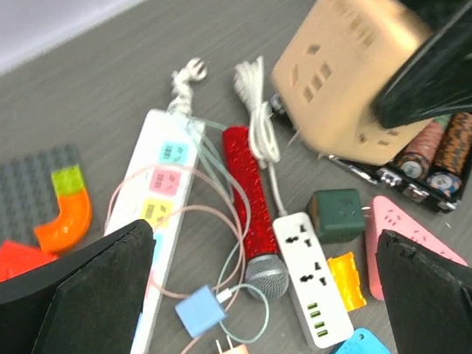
**If you crop this photo from the bottom edge upward, is the long white power strip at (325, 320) the last of the two to be cut away, compared with the pink charger?**
no

**Using screen coordinates where y increases downward, is the dy needed to move a cursor from the long white power strip to the pink charger negative or positive?**
negative

**Is 'go left' good advice for getting the gripper to the long white power strip, judging by the camera view?**
no

